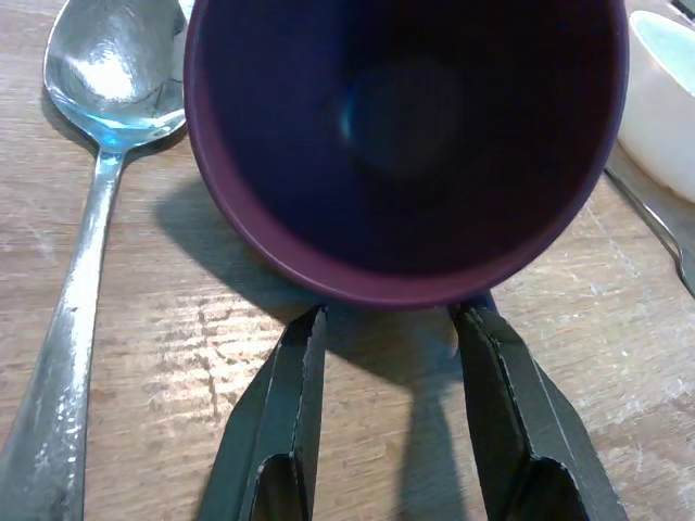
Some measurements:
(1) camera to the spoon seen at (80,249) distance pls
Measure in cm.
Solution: Around 10.6 cm.
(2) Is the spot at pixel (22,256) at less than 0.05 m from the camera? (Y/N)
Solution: N.
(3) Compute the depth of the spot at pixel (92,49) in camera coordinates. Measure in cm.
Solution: Around 12.7 cm.
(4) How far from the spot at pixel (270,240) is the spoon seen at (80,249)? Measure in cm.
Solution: Around 4.7 cm.
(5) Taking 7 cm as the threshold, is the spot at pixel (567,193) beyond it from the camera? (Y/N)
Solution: Y.
